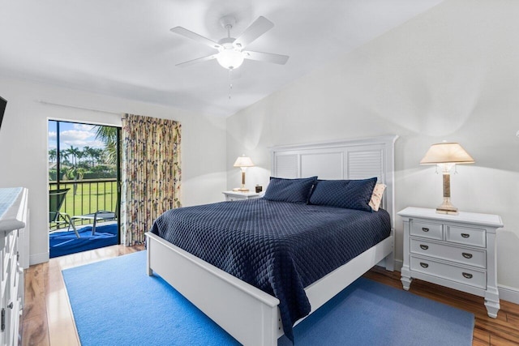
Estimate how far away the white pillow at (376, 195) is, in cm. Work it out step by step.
Edge pixels: (382, 183), (372, 210)
True span ≈ 32.6 cm
Span in pixels = √((382 − 372)² + (210 − 183)²) = 29 px
Focal length ≈ 260 px
Distance from the camera = focal length × true span / span in pixels = 260 × 32.6 / 29 = 292.3 cm
